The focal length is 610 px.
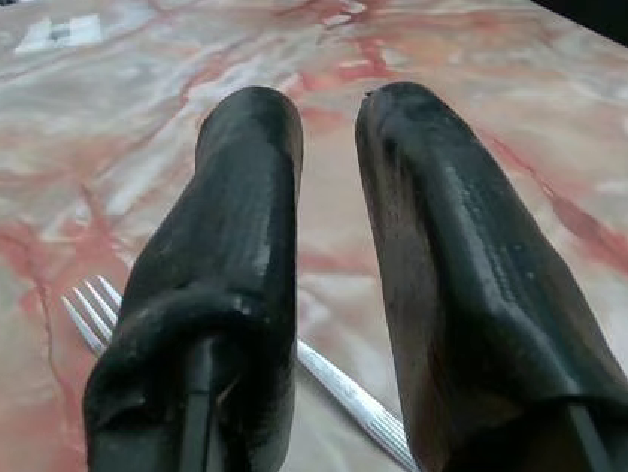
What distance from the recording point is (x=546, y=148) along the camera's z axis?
346 mm

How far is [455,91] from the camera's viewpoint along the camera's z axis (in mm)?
417

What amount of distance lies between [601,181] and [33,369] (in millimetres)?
289

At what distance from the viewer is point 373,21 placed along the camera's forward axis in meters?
0.559

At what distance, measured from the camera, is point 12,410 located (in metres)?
0.251

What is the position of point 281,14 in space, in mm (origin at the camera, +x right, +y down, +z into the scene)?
(-35, -235, 624)

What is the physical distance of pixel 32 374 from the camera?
0.869 feet

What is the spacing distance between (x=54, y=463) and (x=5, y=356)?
0.231 feet

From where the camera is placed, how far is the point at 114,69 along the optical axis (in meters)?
0.556

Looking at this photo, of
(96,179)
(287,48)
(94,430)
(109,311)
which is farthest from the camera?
(287,48)

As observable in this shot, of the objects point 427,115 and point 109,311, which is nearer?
point 427,115

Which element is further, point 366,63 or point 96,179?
point 366,63

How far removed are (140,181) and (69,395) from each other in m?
0.162

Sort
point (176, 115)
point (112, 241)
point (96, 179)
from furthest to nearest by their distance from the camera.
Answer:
point (176, 115) → point (96, 179) → point (112, 241)

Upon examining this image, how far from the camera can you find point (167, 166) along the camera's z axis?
39.2 centimetres

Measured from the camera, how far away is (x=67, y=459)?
23.0 centimetres

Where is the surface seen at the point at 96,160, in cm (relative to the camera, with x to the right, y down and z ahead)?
(-15.0, -5.2, 41.3)

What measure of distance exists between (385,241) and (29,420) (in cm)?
21.2

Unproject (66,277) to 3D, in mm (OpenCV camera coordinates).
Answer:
(-128, 21, 314)

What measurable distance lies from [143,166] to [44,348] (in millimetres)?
155

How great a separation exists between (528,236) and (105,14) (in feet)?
2.518

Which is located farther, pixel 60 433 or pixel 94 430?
pixel 60 433

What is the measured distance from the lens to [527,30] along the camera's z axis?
0.489m
